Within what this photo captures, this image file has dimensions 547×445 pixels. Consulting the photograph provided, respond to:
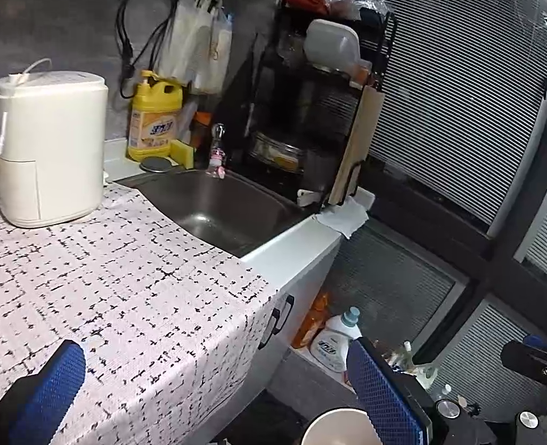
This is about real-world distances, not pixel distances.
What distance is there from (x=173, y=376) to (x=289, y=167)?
61.2cm

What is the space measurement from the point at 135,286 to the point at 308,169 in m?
0.537

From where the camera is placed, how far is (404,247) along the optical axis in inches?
38.60

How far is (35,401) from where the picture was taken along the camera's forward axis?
62 millimetres

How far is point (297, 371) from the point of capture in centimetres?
116.1

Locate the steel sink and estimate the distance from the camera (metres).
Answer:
(225, 212), 0.910 metres

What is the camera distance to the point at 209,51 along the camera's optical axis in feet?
2.699

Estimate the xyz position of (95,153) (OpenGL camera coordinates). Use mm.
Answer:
(-302, 127, -504)

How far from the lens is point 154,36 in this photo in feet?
2.359

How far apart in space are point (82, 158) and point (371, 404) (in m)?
0.548

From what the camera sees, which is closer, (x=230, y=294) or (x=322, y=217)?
(x=230, y=294)

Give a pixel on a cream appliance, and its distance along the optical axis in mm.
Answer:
[49, 148], 416 mm

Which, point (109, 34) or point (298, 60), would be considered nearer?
point (109, 34)

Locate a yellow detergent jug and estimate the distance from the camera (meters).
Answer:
(156, 121), 0.790 meters

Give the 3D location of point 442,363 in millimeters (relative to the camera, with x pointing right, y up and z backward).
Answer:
(619, -467, -978)

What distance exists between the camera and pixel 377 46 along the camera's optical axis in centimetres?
72.7

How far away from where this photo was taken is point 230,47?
86.1 cm

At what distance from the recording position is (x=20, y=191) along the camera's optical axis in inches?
16.46

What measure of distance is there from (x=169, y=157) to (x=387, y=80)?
68.6 cm

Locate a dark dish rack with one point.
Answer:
(322, 94)

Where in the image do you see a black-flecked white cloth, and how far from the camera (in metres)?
[65,303], 0.369 metres

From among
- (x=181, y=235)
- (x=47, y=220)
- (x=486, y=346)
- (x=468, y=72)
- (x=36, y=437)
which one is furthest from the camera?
(x=486, y=346)
